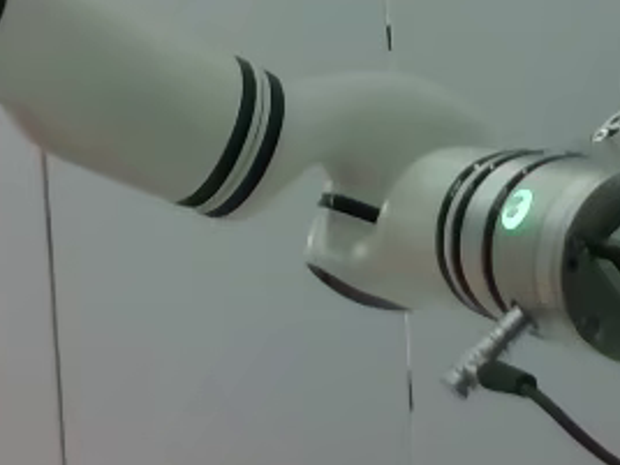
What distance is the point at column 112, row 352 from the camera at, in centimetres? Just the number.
156.3

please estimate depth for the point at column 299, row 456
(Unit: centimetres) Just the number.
155.0

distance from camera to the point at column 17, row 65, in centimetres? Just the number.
45.8

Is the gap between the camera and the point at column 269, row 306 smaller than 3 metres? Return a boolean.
true

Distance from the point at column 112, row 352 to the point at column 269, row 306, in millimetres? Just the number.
178

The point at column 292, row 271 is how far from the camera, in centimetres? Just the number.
152.5

